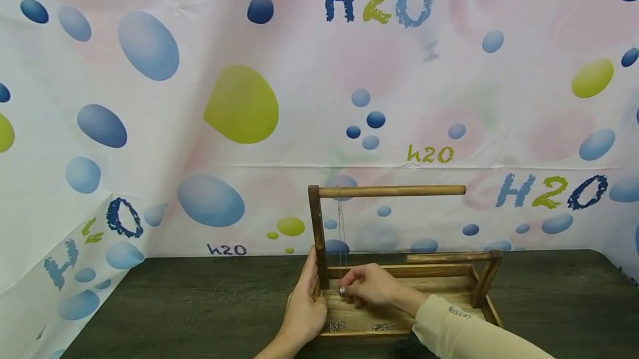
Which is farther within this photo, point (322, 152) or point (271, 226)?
point (271, 226)

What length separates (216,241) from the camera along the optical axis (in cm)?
66.1

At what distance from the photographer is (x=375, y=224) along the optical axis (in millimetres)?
609

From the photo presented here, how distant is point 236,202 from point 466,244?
0.48 meters

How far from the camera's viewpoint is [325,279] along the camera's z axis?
563mm

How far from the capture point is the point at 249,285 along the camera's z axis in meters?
0.61

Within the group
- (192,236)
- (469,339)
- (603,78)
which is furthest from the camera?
(192,236)

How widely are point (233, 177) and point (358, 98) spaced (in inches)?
10.38

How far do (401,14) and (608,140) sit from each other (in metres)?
0.41

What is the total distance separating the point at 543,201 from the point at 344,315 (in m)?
0.44

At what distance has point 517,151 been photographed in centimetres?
48.6

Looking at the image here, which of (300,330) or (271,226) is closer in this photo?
(300,330)

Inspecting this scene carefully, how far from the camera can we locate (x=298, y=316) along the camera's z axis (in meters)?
0.43

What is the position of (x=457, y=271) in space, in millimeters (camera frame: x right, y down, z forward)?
(266, 197, 555)

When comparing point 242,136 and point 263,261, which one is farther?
point 263,261

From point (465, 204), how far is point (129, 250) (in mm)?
633

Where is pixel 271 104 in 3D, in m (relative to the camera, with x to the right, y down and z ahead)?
(-0.069, -0.123, 0.482)

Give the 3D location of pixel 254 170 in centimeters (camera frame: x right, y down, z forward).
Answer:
(-11.1, -1.7, 55.2)

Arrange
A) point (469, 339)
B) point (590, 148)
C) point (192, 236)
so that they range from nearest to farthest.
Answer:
point (469, 339) < point (590, 148) < point (192, 236)

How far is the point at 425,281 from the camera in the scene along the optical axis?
565mm

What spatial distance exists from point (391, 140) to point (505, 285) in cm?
37.9

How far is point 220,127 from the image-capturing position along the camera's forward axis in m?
0.51

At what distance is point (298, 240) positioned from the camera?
0.65 m
